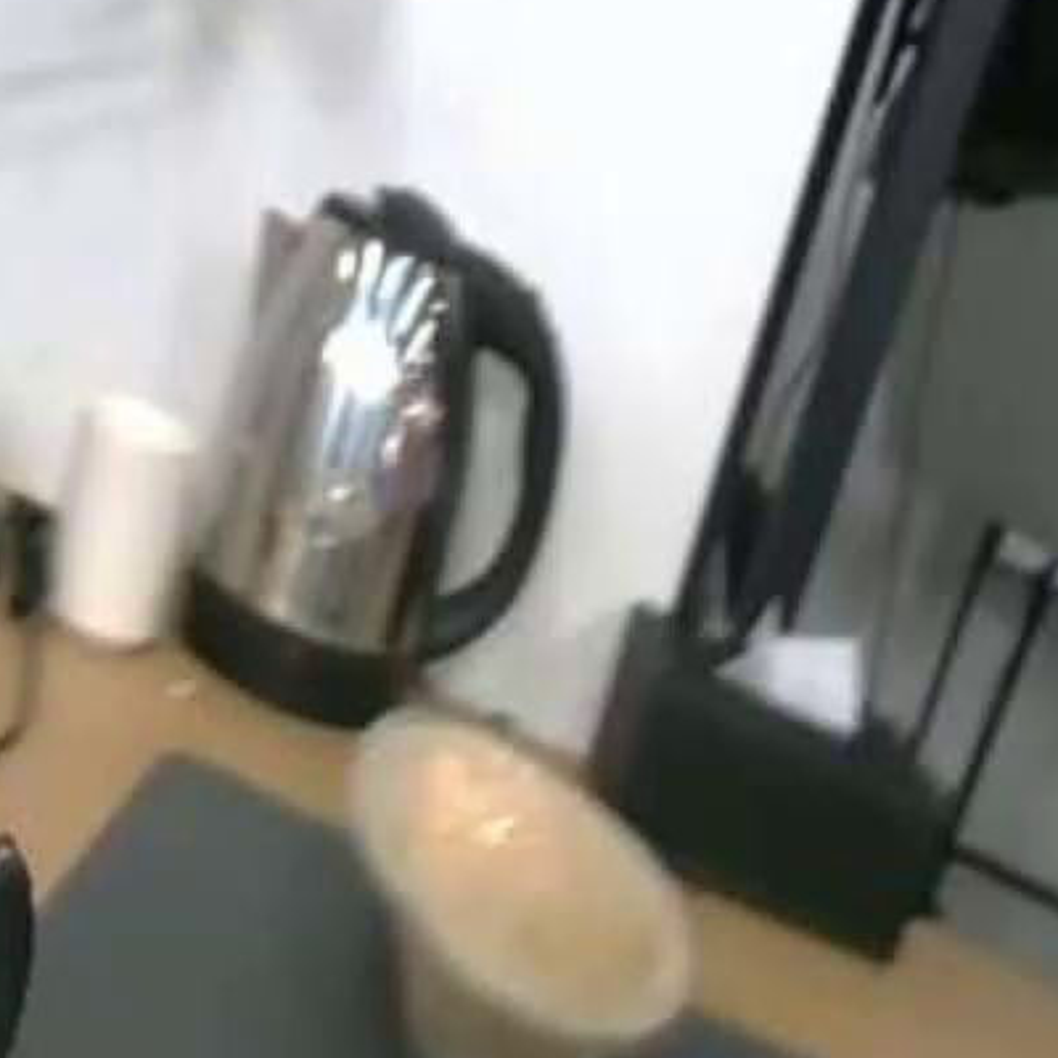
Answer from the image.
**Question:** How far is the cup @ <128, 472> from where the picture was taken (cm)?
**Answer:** Approx. 69.7 cm

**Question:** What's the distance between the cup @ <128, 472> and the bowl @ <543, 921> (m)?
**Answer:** Approx. 0.297 m

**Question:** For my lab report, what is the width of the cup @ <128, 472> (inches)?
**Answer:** Approx. 2.6 in

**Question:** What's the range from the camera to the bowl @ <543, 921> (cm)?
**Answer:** Approx. 58.3 cm

